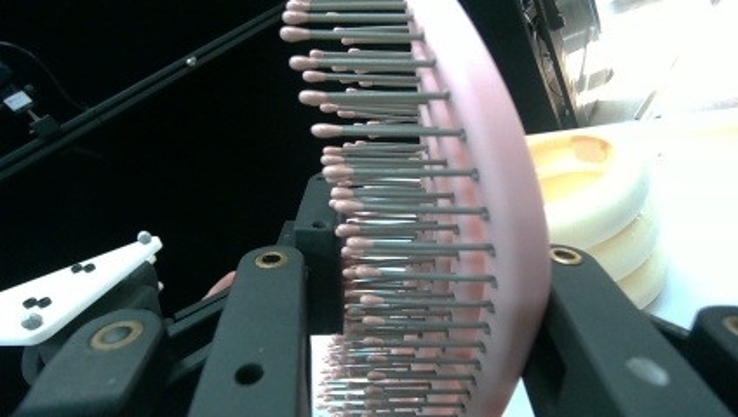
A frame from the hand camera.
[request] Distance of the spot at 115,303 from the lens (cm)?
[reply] 18.1
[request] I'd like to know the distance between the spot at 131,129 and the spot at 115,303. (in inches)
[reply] 38.1
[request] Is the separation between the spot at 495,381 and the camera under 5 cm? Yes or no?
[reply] No
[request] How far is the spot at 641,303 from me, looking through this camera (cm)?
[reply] 22.7
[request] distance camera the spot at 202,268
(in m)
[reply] 1.132
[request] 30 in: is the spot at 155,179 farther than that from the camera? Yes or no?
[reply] Yes
